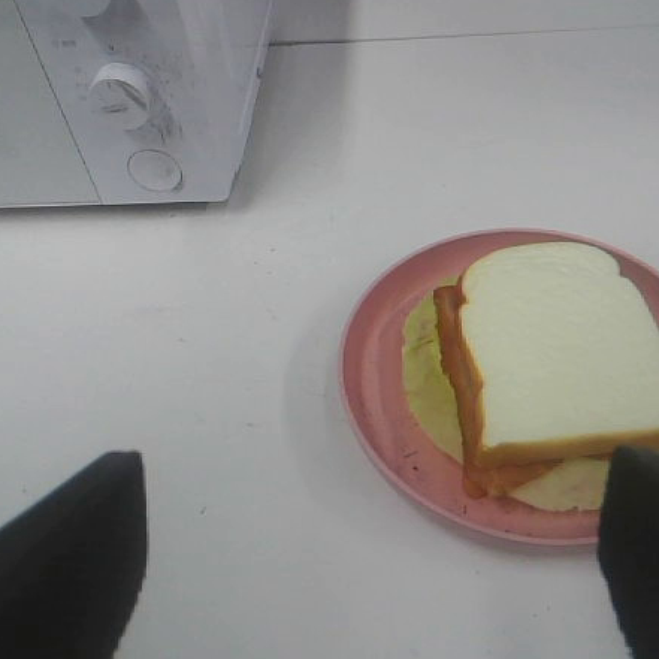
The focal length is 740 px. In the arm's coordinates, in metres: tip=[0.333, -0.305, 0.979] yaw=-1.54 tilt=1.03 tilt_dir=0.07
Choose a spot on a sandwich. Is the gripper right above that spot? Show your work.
Sandwich: pixel (568, 360)
Going straight down, the gripper lands: below the image
Gap right in the image ≈ 0.092 m
Gap up in the image ≈ 0.162 m
Image right, in the arm's axes = (cos(yaw), sin(yaw)) = (cos(-1.54), sin(-1.54)) = (0.031, -1.000)
Image up, in the arm's axes = (-sin(yaw), cos(yaw)) = (1.000, 0.031)
Move = gap right × image right + gap up × image up = 0.092 × (0.031, -1.000) + 0.162 × (1.000, 0.031) = (0.165, -0.087) m
Goal = tip + move = (0.333, -0.305) + (0.165, -0.087) = (0.498, -0.392) m
Length of the move = √(0.165² + (-0.087)²) = 0.187 m
Lined up (within 0.02 m)? 0.187 ≥ 0.02, so no
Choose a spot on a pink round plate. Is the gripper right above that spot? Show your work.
Pink round plate: pixel (374, 377)
Going straight down, the gripper lands: below the image
Gap right in the image ≈ -0.008 m
Gap up in the image ≈ 0.183 m
Image right, in the arm's axes = (cos(yaw), sin(yaw)) = (cos(-1.54), sin(-1.54)) = (0.031, -1.000)
Image up, in the arm's axes = (-sin(yaw), cos(yaw)) = (1.000, 0.031)
Move = gap right × image right + gap up × image up = -0.008 × (0.031, -1.000) + 0.183 × (1.000, 0.031) = (0.183, 0.014) m
Goal = tip + move = (0.333, -0.305) + (0.183, 0.014) = (0.516, -0.291) m
Length of the move = √(0.183² + 0.014²) = 0.184 m
Lined up (within 0.02 m)? 0.184 ≥ 0.02, so no
